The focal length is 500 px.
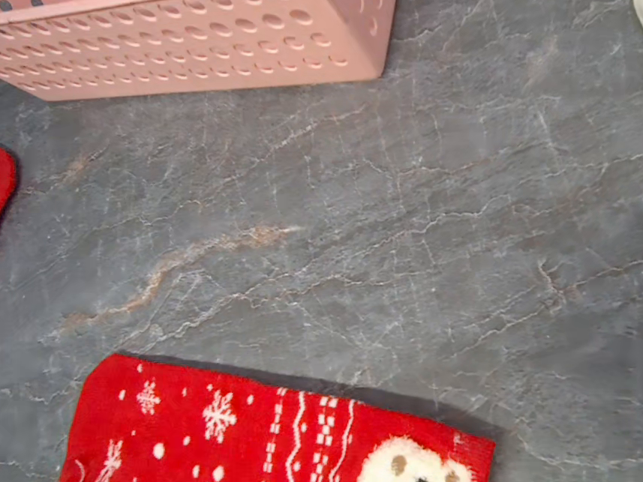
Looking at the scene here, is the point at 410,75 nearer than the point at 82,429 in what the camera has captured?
Yes

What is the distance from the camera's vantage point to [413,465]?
200 millimetres

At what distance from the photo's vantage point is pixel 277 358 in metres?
0.26

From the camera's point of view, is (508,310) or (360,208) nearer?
(508,310)

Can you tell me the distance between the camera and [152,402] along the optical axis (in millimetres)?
288

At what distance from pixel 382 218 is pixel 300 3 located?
93 millimetres

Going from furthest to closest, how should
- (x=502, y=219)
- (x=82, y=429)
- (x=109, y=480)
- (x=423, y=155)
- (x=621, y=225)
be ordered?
(x=82, y=429) → (x=109, y=480) → (x=423, y=155) → (x=502, y=219) → (x=621, y=225)

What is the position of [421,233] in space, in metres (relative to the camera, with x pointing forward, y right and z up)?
(0.239, 0.049, 0.003)

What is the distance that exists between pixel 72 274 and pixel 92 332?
0.04 m

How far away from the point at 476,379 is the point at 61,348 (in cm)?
26.1

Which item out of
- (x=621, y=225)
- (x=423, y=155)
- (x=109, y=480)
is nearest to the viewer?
(x=621, y=225)

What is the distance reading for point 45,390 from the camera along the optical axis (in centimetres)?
34.1

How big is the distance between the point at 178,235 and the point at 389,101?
14.3cm

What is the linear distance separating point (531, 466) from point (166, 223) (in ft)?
0.79

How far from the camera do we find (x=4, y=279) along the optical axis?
391 mm

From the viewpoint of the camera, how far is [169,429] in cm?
27.7

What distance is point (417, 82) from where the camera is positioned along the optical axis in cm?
26.3

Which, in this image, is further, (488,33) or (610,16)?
(488,33)

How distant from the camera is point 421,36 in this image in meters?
0.27

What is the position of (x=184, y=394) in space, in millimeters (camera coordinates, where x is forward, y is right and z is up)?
(278, -68, -76)

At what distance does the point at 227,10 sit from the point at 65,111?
21.1 centimetres

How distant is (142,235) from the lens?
1.097ft

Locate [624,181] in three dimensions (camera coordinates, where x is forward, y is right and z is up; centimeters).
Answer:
(19.7, 12.9, 2.4)
